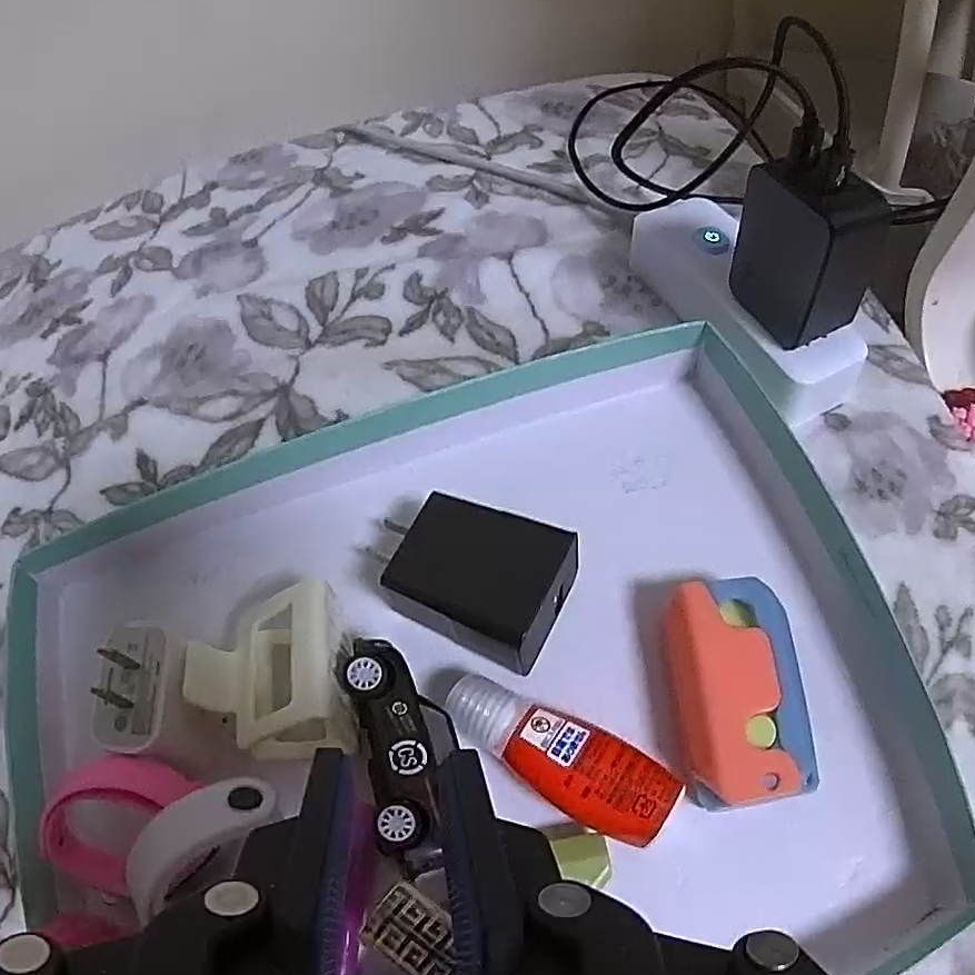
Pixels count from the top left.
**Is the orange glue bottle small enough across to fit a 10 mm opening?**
no

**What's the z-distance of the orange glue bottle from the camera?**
180 mm

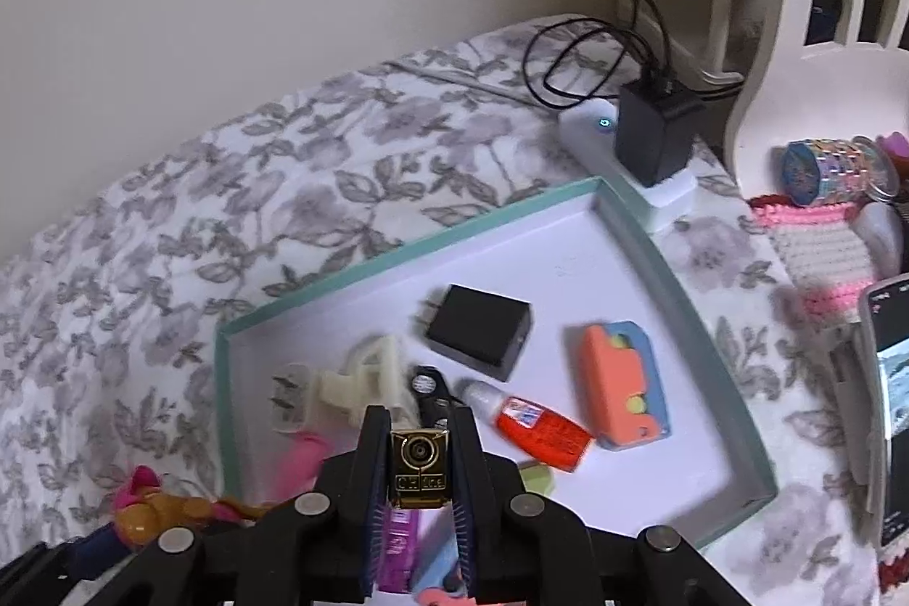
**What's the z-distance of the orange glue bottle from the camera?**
217 mm

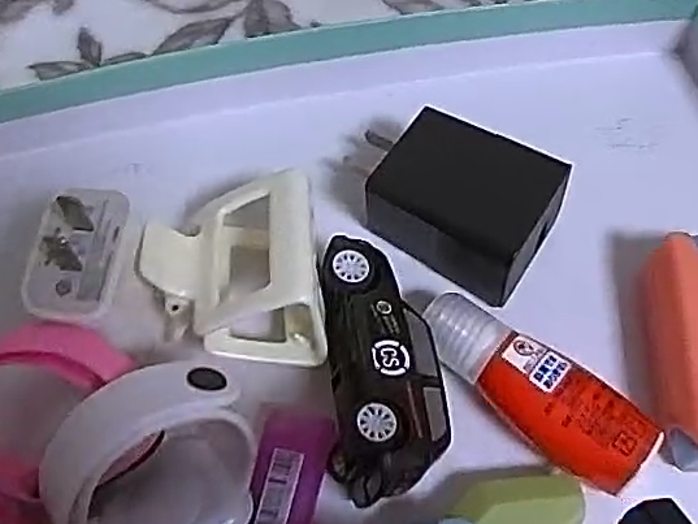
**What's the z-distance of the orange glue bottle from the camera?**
200 mm

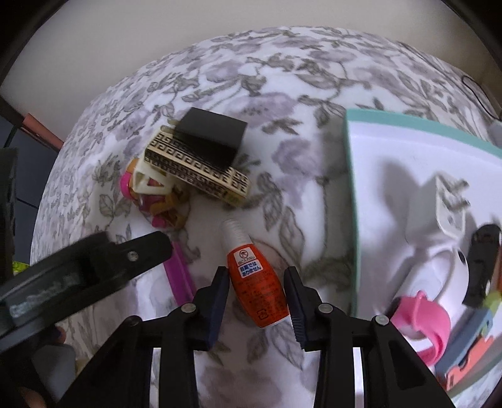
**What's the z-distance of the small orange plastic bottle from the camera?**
107 mm

